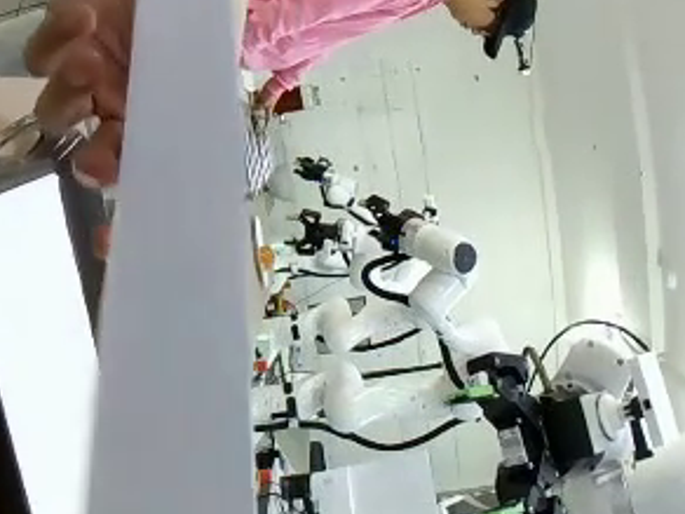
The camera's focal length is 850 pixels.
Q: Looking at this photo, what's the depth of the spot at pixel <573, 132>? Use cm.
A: 445.6 cm
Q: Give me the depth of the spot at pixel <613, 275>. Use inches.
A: 169.2 in
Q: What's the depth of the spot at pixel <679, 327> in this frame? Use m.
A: 3.668 m
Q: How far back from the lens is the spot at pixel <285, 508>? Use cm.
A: 261.2 cm
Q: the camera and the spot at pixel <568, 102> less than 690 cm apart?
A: yes
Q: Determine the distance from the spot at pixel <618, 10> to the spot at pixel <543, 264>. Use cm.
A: 196.1 cm
